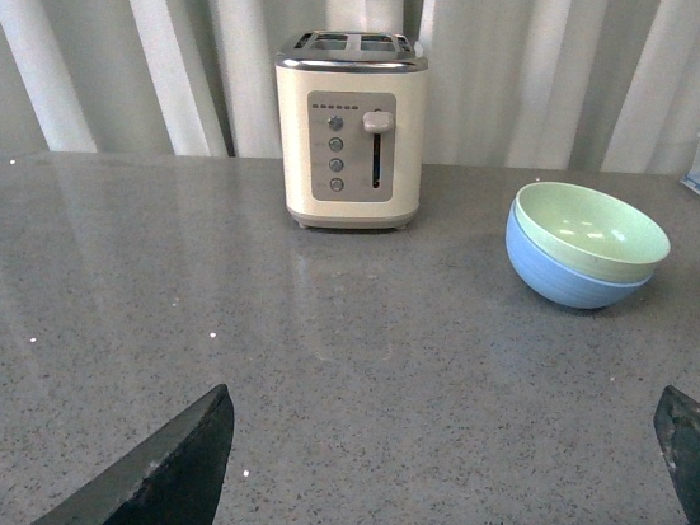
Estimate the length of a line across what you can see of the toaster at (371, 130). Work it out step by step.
Real size ≈ 14.3 cm
Edge pixels: (281, 127), (422, 132)
Size in pixels = √((422 − 281)² + (132 − 127)²) = 141 px
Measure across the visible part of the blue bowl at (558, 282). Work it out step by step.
Real size ≈ 11.1 cm
Edge pixels: (506, 239), (622, 298)
Size in pixels = √((622 − 506)² + (298 − 239)²) = 130 px
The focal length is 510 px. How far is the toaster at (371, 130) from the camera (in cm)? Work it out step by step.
Distance = focal length × real size / size in pixels = 510 × 14.3 / 141 = 51.7 cm
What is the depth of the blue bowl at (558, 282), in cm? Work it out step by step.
Distance = focal length × real size / size in pixels = 510 × 11.1 / 130 = 43.5 cm
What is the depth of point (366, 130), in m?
0.49
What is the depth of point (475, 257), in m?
0.54
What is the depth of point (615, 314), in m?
0.46
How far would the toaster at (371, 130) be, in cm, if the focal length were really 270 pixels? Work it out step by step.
Distance = focal length × real size / size in pixels = 270 × 14.3 / 141 = 27.4 cm
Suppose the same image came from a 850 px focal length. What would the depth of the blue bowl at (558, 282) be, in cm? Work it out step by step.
Distance = focal length × real size / size in pixels = 850 × 11.1 / 130 = 72.6 cm
